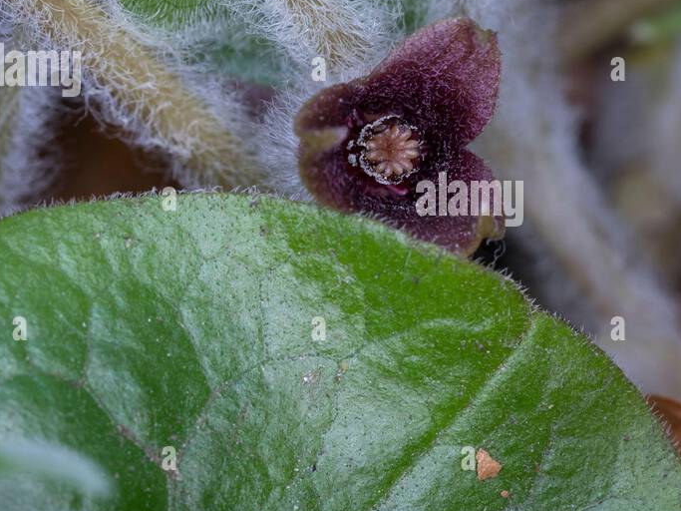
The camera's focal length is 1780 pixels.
1. Give me the range from the camera to the dark purple flower. In centimetres, please.
11.0 centimetres
2. What's the camera depth reading for point x=99, y=10 (centimetres)?
10.8 centimetres
3. distance from camera to point x=384, y=365 (centimetres)?
10.3 centimetres
4. Any idea how far point x=566, y=362 is from the dark purple flower at x=406, y=133 (centimetres)?
1.8 centimetres
5. Please tell me the depth of point x=566, y=362 as seen from the camera. In centimetres, please.
10.4 centimetres
6. Could you estimate how far point x=162, y=334 is from the camera (centimetres)?
10.3 centimetres
